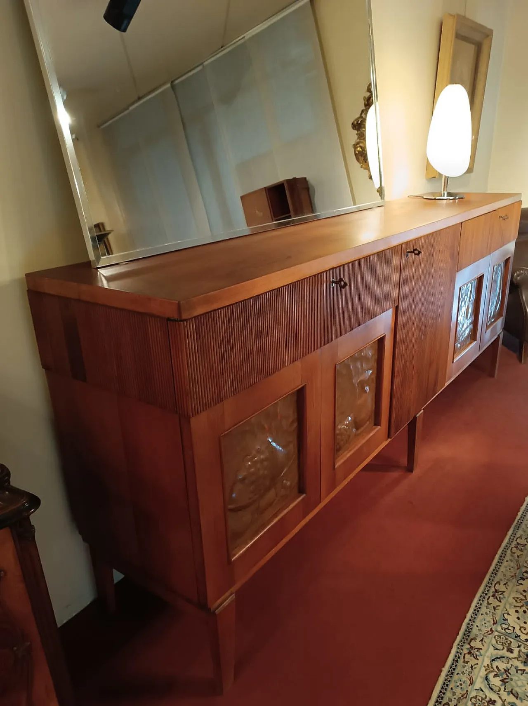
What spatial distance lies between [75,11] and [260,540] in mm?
1097

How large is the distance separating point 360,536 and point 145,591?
64cm

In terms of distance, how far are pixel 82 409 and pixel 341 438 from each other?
64 centimetres

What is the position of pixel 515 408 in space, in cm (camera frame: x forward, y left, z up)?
(223, -111, -24)

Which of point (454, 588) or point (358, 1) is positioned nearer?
point (454, 588)

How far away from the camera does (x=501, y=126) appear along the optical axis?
3.20 m

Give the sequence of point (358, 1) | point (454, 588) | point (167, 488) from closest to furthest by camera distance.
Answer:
point (167, 488)
point (454, 588)
point (358, 1)

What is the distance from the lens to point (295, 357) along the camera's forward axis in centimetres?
100

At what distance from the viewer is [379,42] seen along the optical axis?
187 centimetres

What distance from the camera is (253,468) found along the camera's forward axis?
3.31 ft

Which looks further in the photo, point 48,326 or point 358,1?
point 358,1

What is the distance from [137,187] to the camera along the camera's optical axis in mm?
1093

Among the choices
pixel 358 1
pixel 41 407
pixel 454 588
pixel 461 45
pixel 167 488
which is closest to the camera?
pixel 167 488

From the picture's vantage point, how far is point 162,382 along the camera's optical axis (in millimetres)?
807

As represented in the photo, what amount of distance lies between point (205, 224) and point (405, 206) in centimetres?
91

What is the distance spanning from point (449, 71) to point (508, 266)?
914 mm

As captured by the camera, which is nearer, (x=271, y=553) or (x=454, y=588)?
(x=271, y=553)

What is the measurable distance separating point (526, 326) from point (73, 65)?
2383mm

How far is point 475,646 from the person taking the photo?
118cm

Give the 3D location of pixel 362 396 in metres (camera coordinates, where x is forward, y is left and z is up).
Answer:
(1.35, -0.26, -0.12)

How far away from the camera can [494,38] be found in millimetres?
2900

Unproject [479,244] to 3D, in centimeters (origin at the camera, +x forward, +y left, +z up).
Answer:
(181, -77, 39)

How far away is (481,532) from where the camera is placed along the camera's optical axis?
1524 mm
